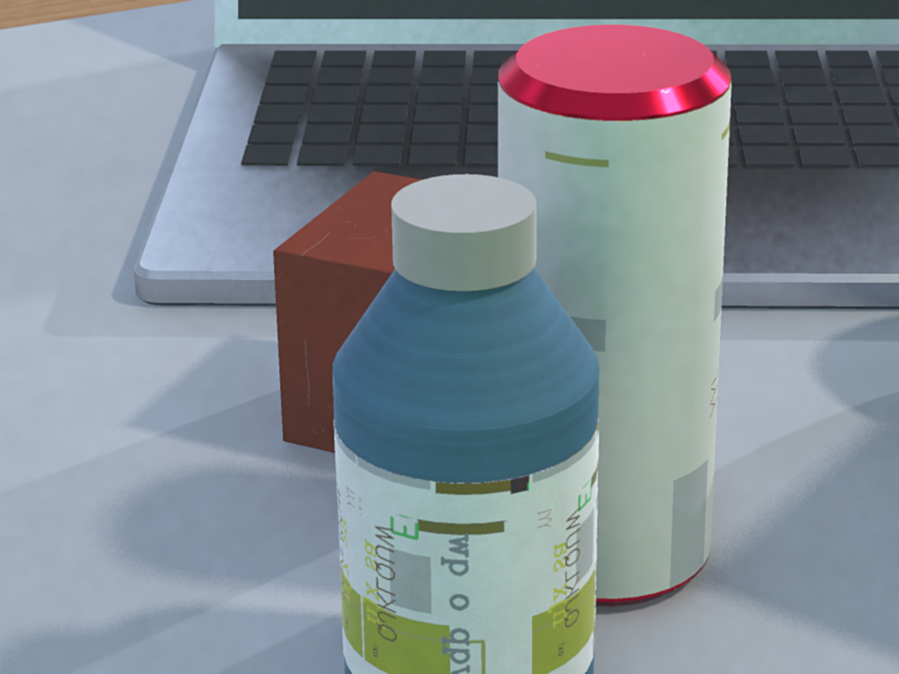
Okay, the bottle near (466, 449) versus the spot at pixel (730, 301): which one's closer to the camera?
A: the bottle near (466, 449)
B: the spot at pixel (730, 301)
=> A
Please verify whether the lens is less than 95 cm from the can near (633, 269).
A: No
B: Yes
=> B
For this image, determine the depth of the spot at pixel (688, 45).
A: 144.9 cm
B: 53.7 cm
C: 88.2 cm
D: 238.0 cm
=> B
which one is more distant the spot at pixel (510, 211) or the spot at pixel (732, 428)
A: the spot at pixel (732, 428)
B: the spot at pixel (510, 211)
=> A
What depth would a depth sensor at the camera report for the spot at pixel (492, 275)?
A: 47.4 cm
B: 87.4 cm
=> A
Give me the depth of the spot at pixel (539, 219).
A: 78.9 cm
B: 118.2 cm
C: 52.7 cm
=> C
